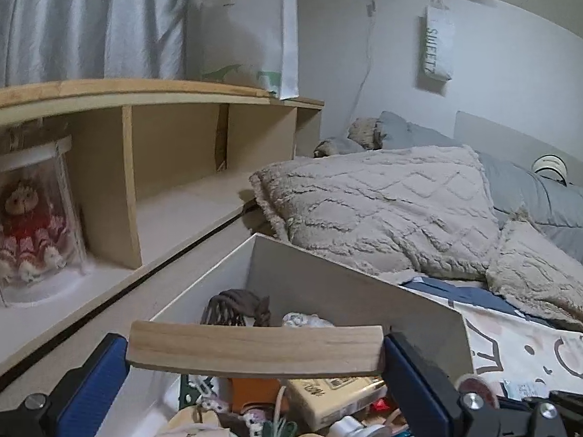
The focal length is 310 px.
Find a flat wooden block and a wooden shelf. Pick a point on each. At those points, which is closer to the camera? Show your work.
Flat wooden block: at (254, 346), depth ~ 10.9 cm
Wooden shelf: at (134, 97), depth ~ 35.2 cm
Comparison: 10.9 < 35.2
Answer: flat wooden block
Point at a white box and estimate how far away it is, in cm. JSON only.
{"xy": [354, 277], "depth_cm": 32.3}
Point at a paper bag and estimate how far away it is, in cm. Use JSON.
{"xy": [254, 32], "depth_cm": 62.3}
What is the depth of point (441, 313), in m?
0.289
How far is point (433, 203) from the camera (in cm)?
62.3
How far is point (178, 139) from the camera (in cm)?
83.1
